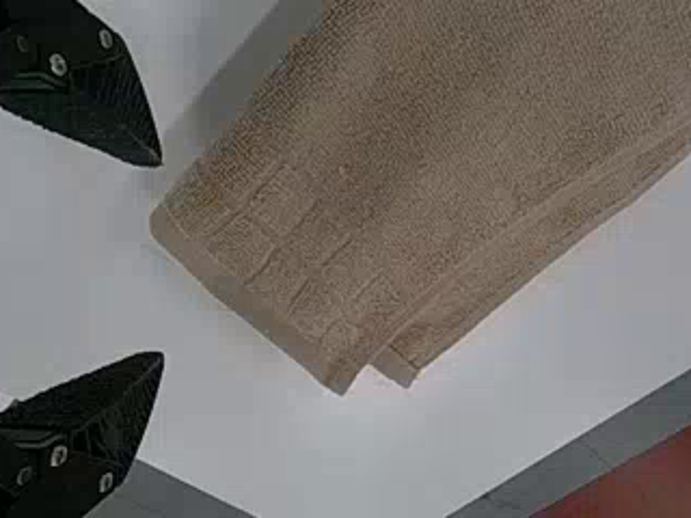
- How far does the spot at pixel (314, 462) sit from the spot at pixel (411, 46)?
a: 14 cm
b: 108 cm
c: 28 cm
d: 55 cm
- c
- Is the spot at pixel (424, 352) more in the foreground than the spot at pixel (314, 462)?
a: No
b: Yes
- b
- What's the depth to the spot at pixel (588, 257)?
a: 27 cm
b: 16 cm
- a
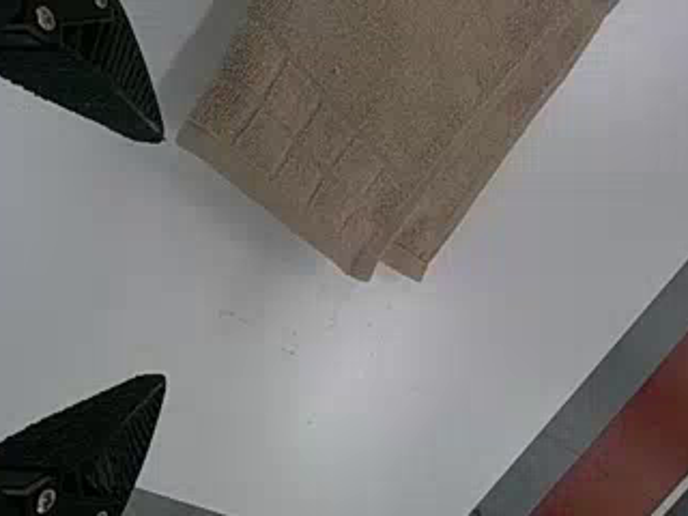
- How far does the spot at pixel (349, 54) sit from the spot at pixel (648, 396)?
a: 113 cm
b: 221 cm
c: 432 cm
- b
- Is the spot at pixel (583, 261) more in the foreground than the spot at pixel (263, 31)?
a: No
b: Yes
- a
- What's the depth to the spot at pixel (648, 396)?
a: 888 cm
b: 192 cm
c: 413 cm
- b
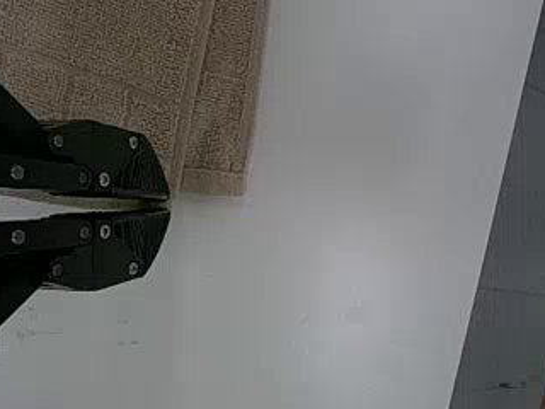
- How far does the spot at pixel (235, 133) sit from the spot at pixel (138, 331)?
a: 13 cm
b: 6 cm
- a
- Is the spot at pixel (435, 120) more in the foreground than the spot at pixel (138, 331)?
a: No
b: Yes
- a
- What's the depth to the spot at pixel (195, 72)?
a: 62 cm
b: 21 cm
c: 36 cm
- b
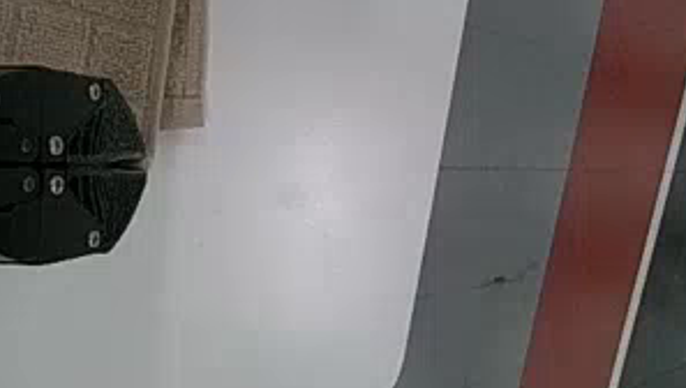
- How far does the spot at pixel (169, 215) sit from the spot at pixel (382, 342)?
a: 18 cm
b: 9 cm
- a
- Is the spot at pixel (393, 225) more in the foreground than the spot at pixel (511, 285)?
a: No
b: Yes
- b
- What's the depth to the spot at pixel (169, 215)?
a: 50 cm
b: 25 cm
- b
